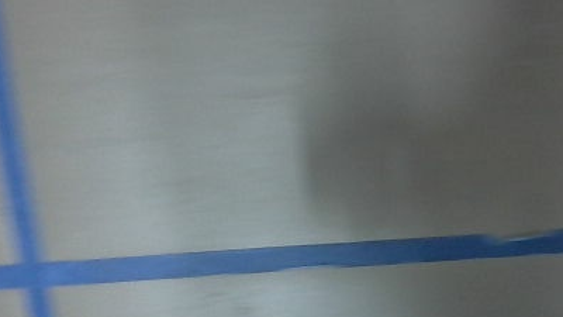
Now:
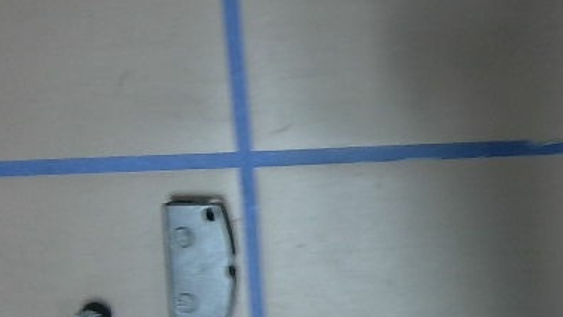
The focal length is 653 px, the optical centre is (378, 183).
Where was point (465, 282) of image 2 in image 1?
out of view
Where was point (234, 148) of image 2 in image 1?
[13, 259]
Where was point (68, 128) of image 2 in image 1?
out of view
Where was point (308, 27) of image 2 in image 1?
[118, 62]
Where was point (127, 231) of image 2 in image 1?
out of view
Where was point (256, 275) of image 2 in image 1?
out of view
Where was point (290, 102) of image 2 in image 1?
[99, 183]
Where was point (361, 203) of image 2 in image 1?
out of view
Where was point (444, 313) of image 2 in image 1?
out of view
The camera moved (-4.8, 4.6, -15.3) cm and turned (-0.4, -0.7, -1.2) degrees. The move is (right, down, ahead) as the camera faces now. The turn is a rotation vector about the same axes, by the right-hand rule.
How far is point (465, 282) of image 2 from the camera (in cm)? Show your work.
In image 1: out of view, so can't triangulate
Depth by eye ≈ 42.8 cm
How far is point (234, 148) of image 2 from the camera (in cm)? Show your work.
In image 1: (13, 259)
Lens distortion: small
Corrected for the turn = (13, 259) rotated by (0.4, 0.7, 1.2) degrees = (22, 246)
Shift in x = 22 − 234 = -212 px
Pixels from centre = 22 − 378 = -356 px
Depth = (focal length × move right − pixels from centre × move ahead) ÷ shift = (653 × (-4.8) − (-356) × (-15.3)) ÷ (-212) = (-3134.4 − 5446.8) ÷ (-212) = -8581.2 ÷ (-212) = 40.5 cm
